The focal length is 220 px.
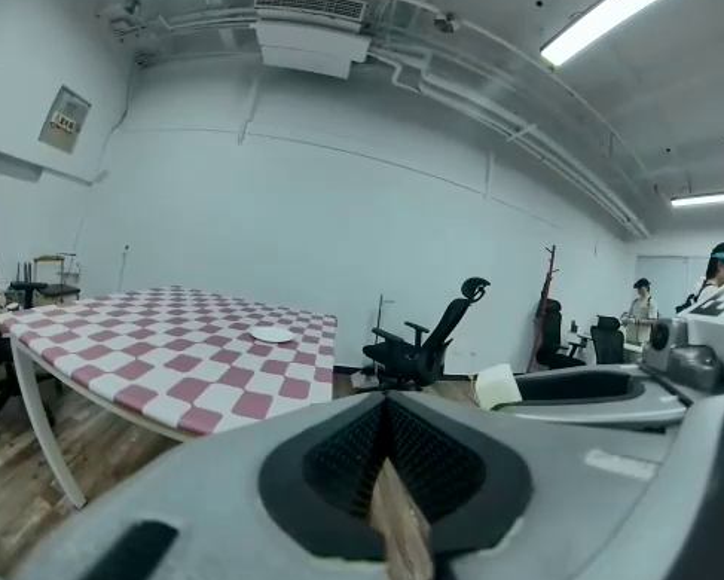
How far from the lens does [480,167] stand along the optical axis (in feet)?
7.023

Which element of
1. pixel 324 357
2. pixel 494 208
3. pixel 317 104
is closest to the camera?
pixel 324 357

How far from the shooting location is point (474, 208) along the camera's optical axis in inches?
85.45

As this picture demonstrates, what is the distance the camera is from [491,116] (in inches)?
63.55

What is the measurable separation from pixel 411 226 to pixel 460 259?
633 millimetres

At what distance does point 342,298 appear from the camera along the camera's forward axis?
2.054 m

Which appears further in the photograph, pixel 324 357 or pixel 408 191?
pixel 408 191

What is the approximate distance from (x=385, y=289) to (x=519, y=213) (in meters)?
1.913

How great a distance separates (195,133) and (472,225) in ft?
9.853

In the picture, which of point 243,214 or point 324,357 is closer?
point 324,357

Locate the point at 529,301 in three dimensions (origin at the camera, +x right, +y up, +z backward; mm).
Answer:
(2106, -149, -2395)

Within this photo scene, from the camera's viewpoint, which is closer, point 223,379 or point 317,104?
point 223,379

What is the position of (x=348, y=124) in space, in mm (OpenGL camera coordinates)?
(-153, 1627, -1905)

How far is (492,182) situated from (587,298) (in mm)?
2543

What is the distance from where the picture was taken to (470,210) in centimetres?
216.4

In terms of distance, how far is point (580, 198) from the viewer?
242.8 centimetres

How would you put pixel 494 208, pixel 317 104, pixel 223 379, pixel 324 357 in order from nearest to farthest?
pixel 223 379
pixel 324 357
pixel 317 104
pixel 494 208

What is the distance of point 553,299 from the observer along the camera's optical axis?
7.656ft

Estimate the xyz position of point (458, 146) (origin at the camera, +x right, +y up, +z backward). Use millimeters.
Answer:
(1046, 1591, -2085)

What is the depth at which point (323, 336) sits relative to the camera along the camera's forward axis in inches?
35.29

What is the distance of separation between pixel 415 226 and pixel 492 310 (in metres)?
1.308

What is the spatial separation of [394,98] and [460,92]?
0.773 m

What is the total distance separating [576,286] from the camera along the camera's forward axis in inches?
98.99
